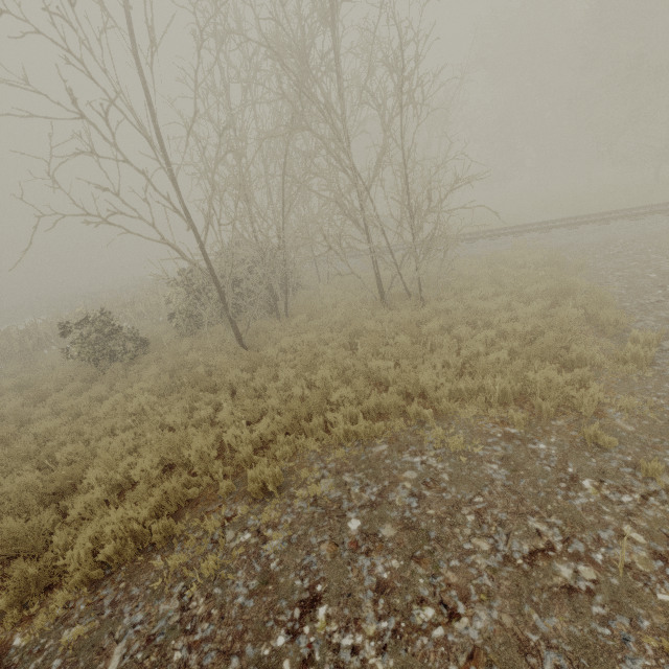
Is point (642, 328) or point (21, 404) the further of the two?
point (21, 404)

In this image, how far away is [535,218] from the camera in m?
22.5

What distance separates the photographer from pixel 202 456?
5953 mm

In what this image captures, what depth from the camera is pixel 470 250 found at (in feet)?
51.6

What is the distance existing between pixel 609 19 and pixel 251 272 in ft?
78.0

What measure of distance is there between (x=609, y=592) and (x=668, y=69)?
24.3 meters

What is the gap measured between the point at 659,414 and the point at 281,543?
576 cm

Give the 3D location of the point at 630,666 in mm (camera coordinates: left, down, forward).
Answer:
(-2384, 2670, 2691)

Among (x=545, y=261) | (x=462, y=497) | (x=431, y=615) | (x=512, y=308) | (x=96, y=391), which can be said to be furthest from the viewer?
(x=545, y=261)

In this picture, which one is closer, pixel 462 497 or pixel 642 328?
pixel 462 497

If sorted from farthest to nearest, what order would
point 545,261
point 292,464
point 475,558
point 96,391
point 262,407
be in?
1. point 545,261
2. point 96,391
3. point 262,407
4. point 292,464
5. point 475,558

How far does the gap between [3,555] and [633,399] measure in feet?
33.3

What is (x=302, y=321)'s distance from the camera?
11508 mm

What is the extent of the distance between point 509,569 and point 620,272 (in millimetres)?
10832

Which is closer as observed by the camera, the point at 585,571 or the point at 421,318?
the point at 585,571

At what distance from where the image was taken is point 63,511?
5844 mm

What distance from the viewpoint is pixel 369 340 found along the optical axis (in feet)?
28.6

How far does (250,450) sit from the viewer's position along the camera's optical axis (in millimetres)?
5980

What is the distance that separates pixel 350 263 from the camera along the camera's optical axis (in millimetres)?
19219

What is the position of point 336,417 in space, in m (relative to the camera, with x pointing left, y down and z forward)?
(-0.03, 1.67, 6.70)

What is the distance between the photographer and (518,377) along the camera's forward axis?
6.14m

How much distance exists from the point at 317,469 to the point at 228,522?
150 cm

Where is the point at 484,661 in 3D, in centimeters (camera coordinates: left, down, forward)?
(-131, 284, 291)
